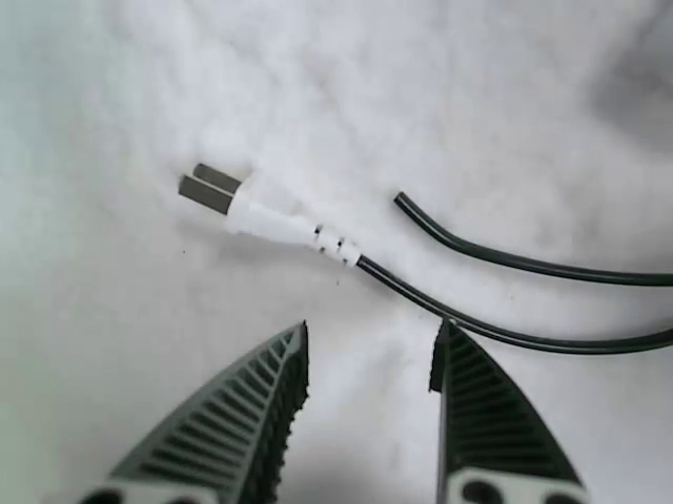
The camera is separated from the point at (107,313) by 16 centimetres.
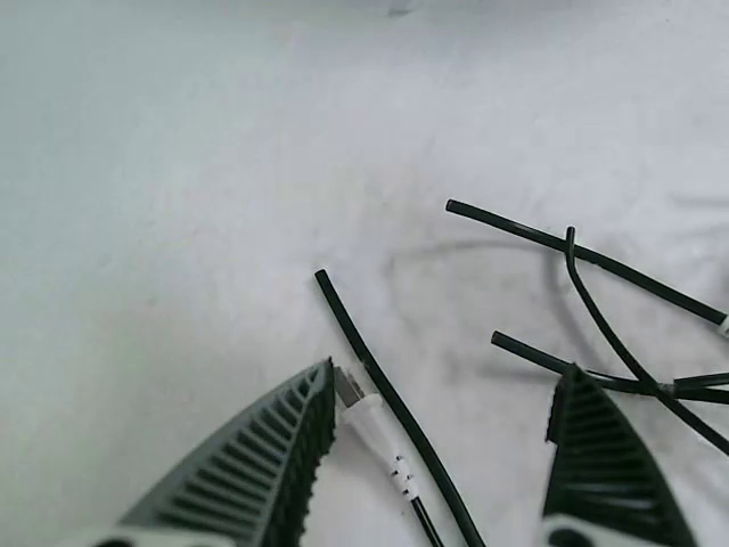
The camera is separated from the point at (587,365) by 20 centimetres.
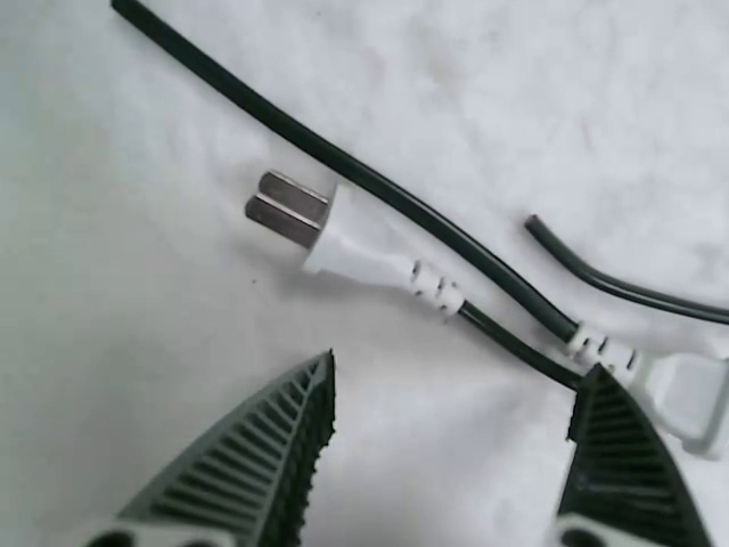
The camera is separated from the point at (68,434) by 15 centimetres.
